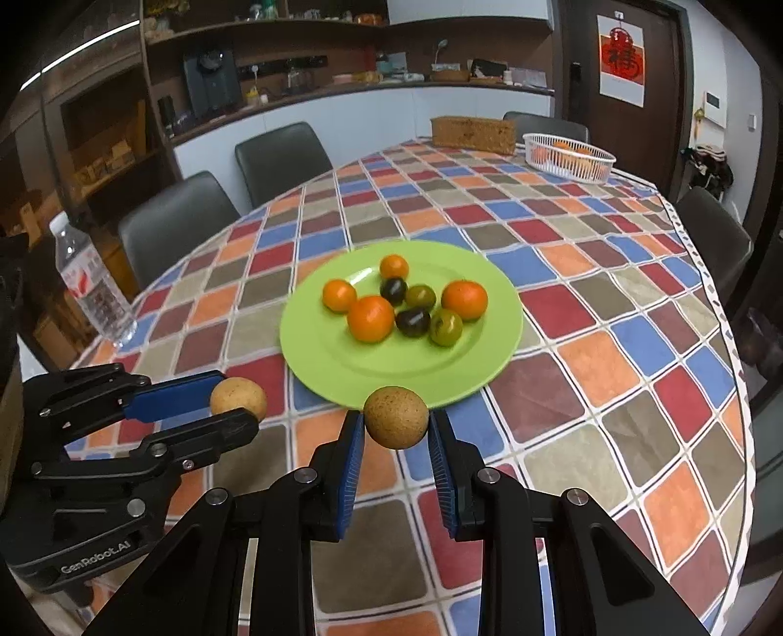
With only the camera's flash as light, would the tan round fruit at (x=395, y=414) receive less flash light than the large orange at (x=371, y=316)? no
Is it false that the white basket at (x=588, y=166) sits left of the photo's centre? yes
